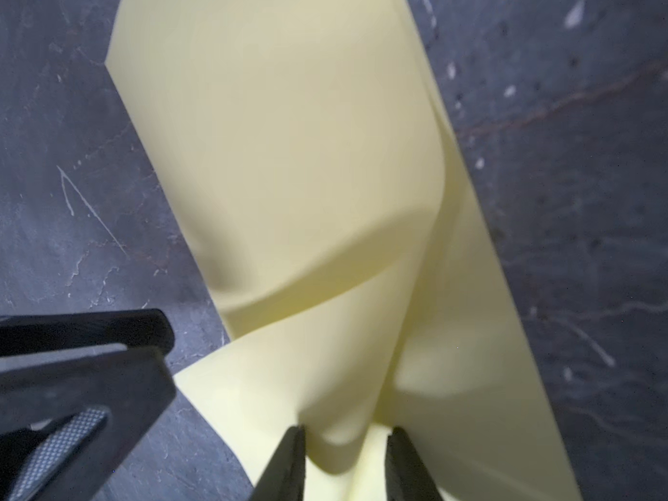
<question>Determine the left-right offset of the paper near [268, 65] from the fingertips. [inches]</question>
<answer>0.7 in to the left or so.</answer>
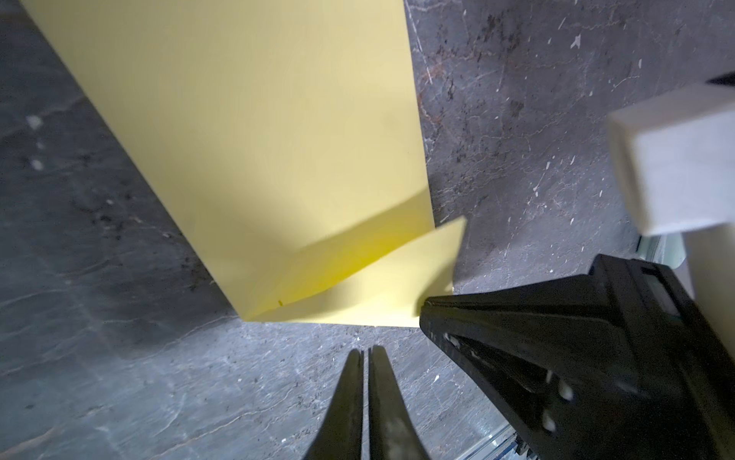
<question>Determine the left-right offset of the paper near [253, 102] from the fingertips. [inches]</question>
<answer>1.4 in to the left or so.</answer>
